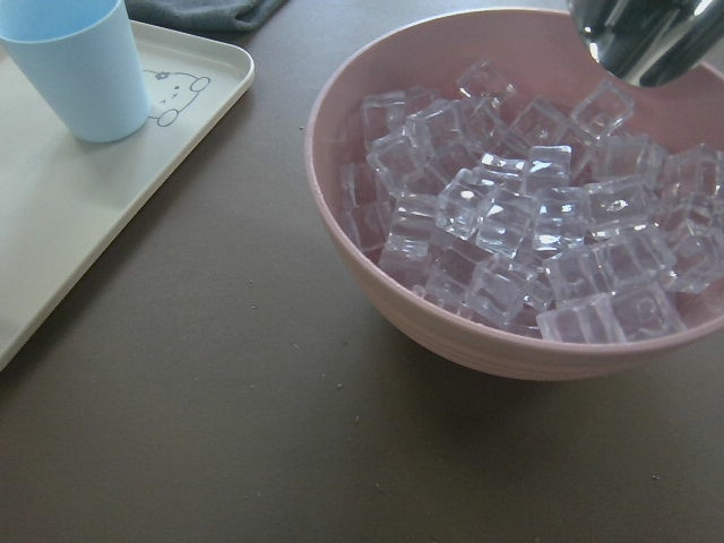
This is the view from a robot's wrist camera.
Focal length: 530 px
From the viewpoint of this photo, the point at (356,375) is 26.8 cm away.
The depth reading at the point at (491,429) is 25.1 cm.
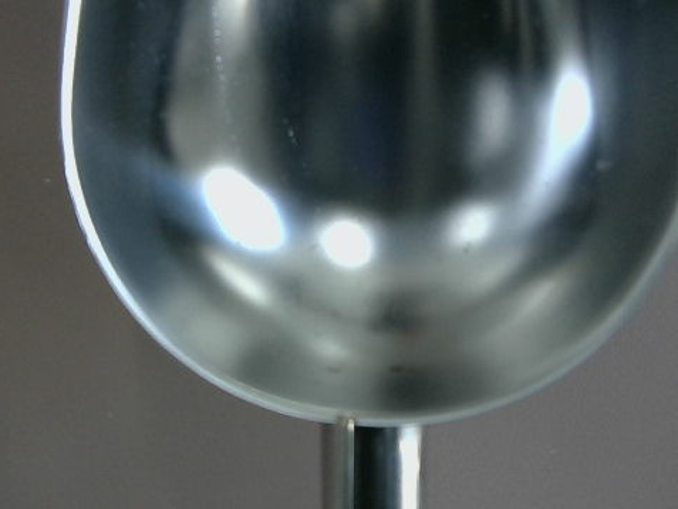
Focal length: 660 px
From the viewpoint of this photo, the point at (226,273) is 12.7 cm away.
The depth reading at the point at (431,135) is 13.3 cm.
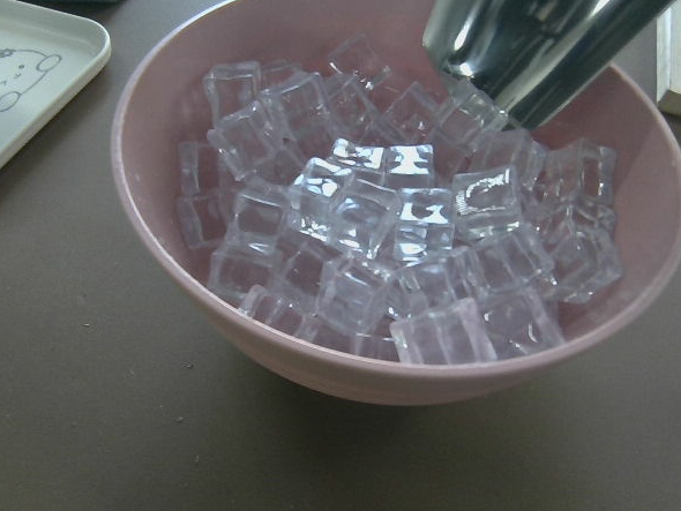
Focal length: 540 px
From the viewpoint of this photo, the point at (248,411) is 23.2 cm away.
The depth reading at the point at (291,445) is 22.5 cm.
